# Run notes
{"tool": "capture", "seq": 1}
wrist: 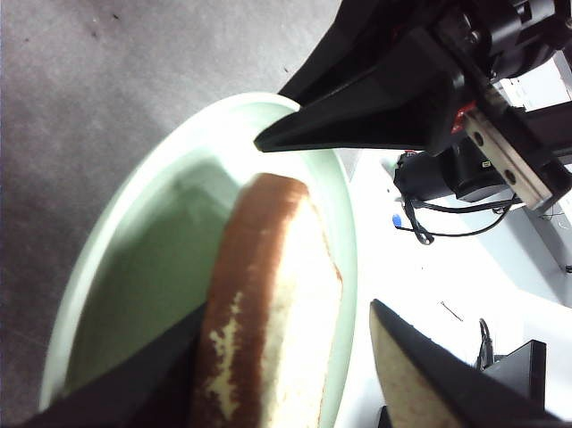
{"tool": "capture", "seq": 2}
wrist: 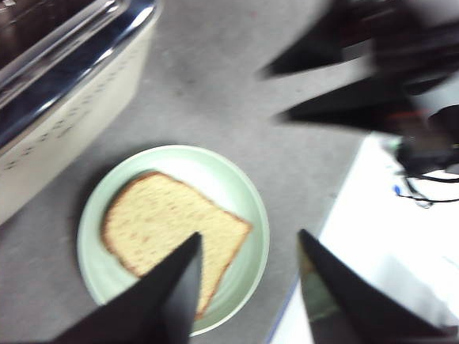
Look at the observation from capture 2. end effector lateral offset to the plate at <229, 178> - left: 0.03 metres
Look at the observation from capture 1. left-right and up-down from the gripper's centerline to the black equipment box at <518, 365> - right: 0.20 metres; down: 0.18 metres
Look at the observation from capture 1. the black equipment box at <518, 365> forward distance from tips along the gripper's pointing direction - 0.18 metres
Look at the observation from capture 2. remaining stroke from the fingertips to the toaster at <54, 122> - 0.13 metres
